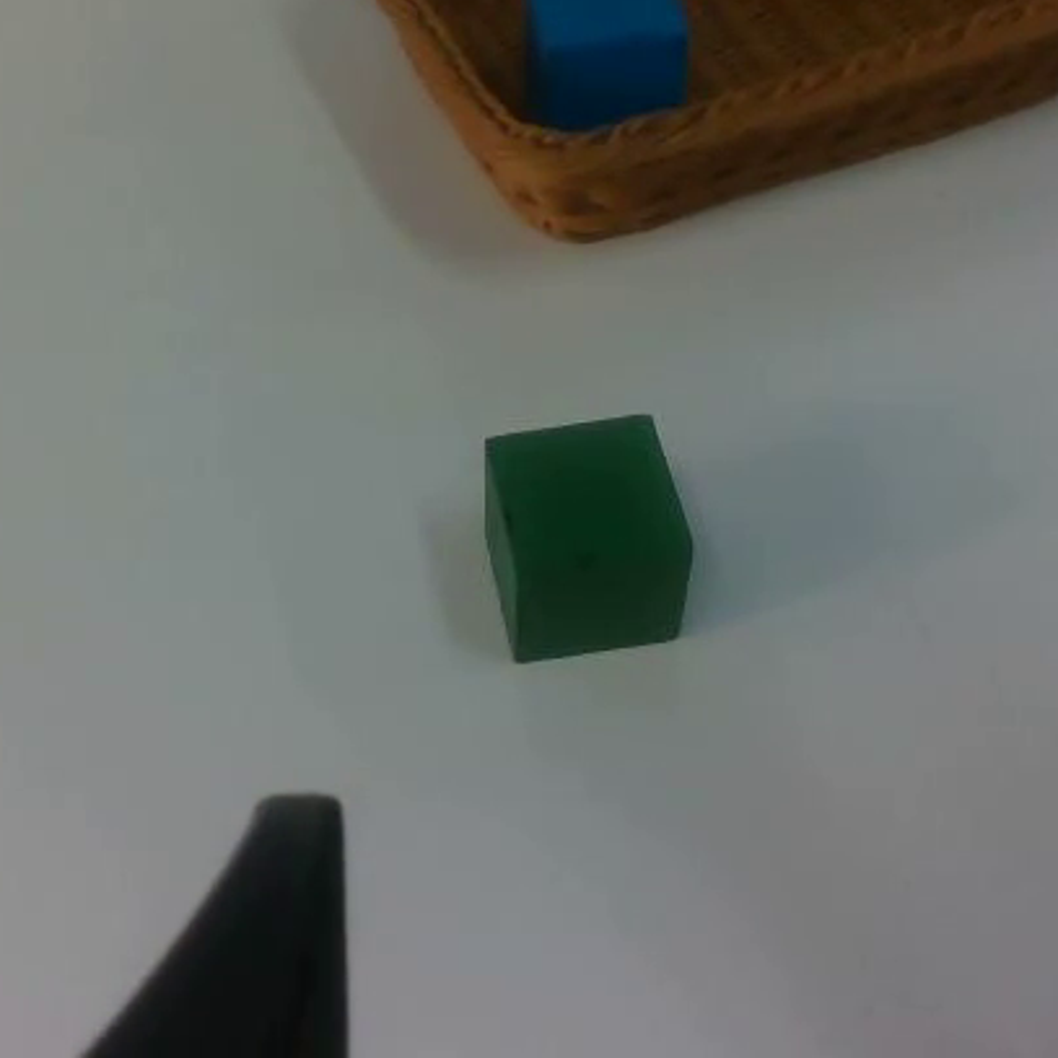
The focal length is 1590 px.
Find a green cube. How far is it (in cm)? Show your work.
Pixel: (584, 538)
Edges: (572, 426), (606, 649)
Apparent size = √((606 - 572)² + (649 - 426)²) = 226 px
Physical size ≈ 6.5 cm
Depth = focal length × physical size / apparent size = 1590 × 6.5 / 226 = 45.7 cm
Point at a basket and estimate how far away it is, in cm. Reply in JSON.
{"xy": [714, 149], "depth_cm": 52.4}
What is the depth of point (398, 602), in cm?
47.9
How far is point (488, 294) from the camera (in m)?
0.562
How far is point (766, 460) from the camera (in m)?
0.507
